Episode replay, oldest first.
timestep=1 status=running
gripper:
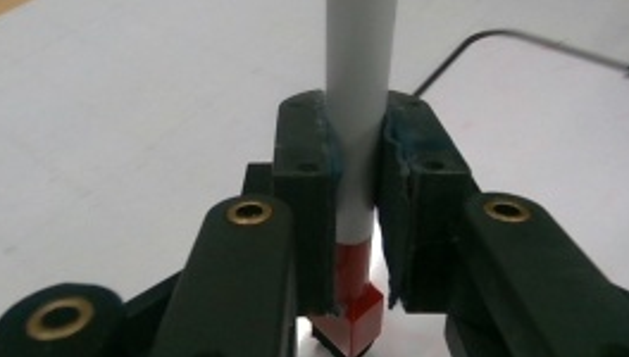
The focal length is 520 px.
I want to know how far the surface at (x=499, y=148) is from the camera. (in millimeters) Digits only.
185
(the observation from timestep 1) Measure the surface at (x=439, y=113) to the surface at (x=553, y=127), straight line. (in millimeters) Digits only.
42
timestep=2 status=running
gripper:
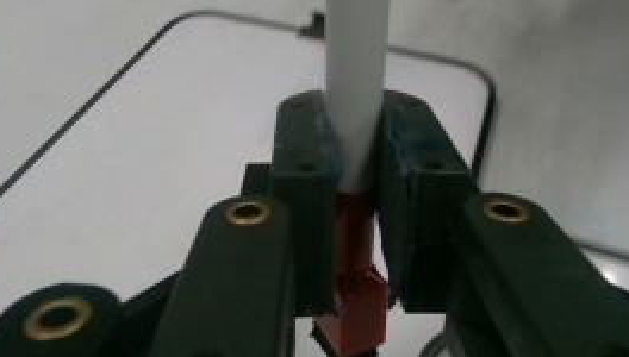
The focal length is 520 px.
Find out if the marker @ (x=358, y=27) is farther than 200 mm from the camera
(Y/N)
N
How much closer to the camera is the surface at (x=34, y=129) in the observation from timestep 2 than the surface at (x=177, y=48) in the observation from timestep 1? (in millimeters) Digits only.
33
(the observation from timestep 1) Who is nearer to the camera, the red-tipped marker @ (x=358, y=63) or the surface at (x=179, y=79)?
red-tipped marker @ (x=358, y=63)
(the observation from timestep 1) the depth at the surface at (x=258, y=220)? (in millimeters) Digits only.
75
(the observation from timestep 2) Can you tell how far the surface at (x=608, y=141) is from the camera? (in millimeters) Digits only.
203
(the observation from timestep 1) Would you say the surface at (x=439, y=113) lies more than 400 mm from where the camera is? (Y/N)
N
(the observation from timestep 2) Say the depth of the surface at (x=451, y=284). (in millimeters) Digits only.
84
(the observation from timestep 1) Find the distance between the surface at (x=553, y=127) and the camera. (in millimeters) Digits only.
191
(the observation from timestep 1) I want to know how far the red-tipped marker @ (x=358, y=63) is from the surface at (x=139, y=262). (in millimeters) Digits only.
112
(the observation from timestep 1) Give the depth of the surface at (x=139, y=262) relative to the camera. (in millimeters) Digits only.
168
